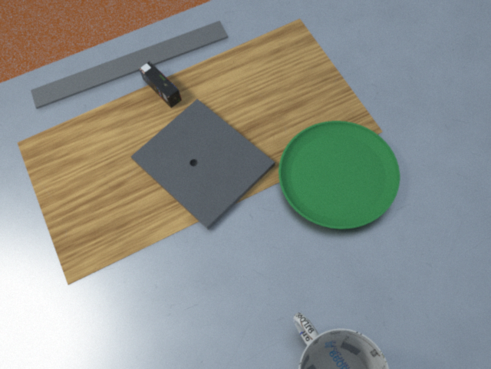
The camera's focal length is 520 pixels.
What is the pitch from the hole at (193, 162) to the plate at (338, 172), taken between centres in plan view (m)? 0.186
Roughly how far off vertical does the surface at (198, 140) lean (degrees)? 90
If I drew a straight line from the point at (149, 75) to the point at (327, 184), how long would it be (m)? 0.285
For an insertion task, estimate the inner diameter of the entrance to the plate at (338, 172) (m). 0.145
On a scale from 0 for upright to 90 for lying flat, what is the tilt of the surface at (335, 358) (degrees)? 90
